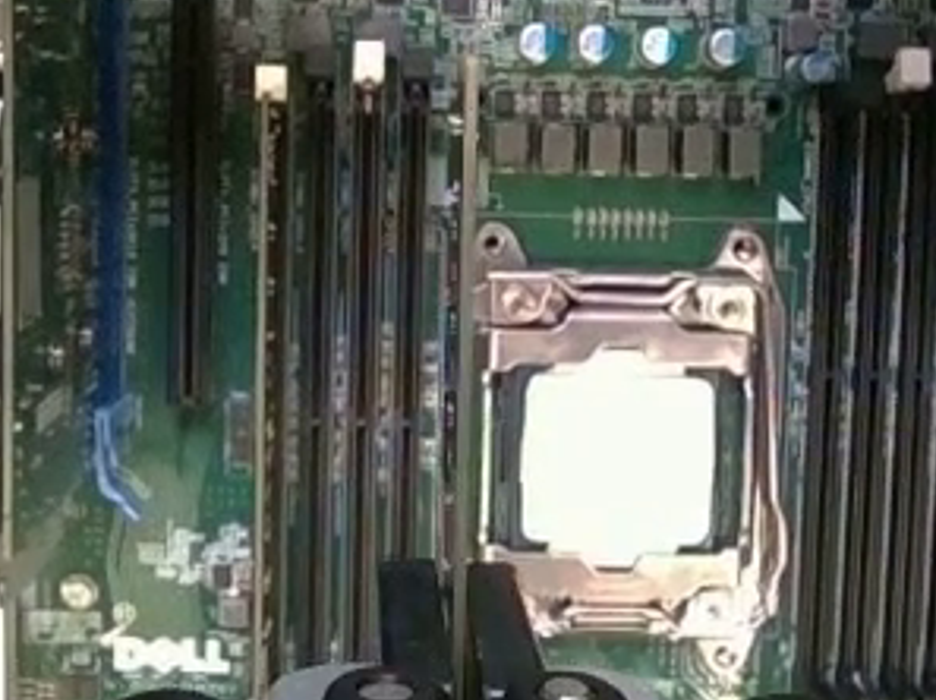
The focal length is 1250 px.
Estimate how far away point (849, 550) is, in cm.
28.1
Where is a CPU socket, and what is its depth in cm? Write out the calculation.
Pixel: (631, 512)
Endpoints: (626, 273), (631, 633)
Apparent size = √((631 − 626)² + (633 − 273)²) = 360 px
Actual size ≈ 8.2 cm
Distance = focal length × actual size / apparent size = 1250 × 8.2 / 360 = 28.5 cm
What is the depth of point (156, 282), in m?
0.281
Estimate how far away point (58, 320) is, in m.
0.239
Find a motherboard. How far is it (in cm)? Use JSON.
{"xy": [143, 222], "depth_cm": 28.0}
